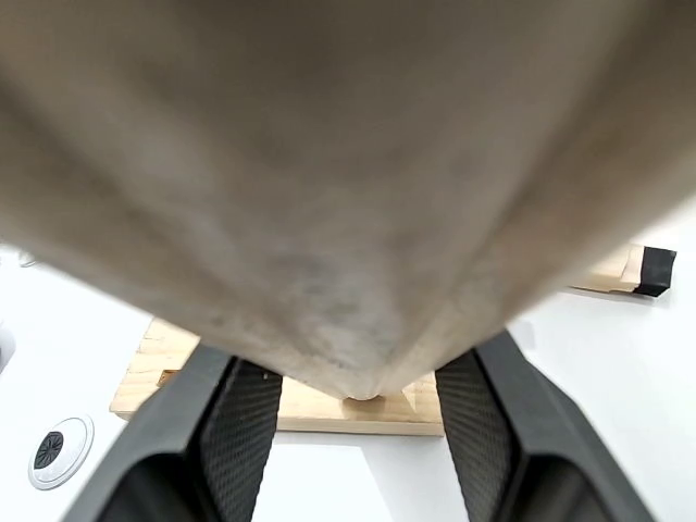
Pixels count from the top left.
**Question:** Report the depth value at pixel (x=49, y=136). In inches, please. Reply in plain English.
**Answer:** Roughly 1.4 inches.

**Question:** Work out whether pixel (x=631, y=321) or pixel (x=191, y=383) is the more distant one. Reply in plain English.
**Answer:** Looks like pixel (x=631, y=321).

**Question:** What's the z-distance of pixel (x=251, y=98) from the camera? In inches, please. Reply in plain English.
**Answer:** It's 1.3 inches away.

**Question:** nearer the camera? pixel (x=370, y=175) or pixel (x=542, y=353)
Reply in plain English.
**Answer:** I'd say pixel (x=370, y=175).

**Question:** I'd like the distance from the camera to pixel (x=91, y=208). In inches, please. Reply in plain English.
**Answer:** It's roughly 1.6 inches from the lens.

**Question:** How far are pixel (x=631, y=321) and pixel (x=251, y=98) from each other? In inches, please. Reply in plain English.
**Answer:** It's about 10.3 inches.

